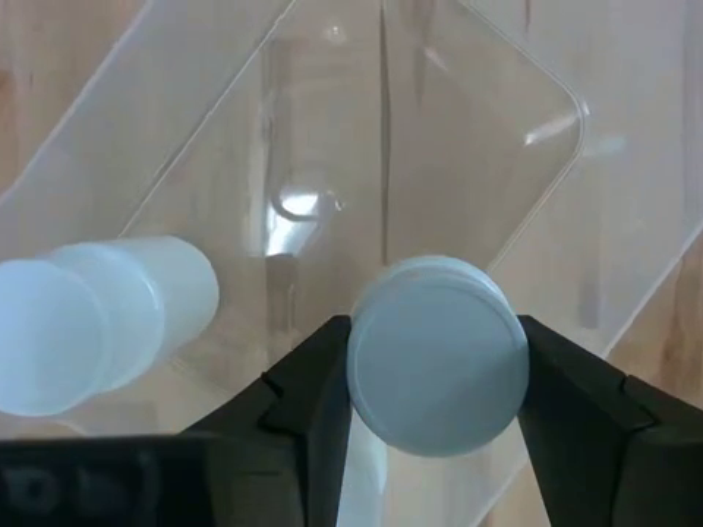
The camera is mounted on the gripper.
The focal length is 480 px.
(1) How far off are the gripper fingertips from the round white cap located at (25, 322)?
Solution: 9.2 cm
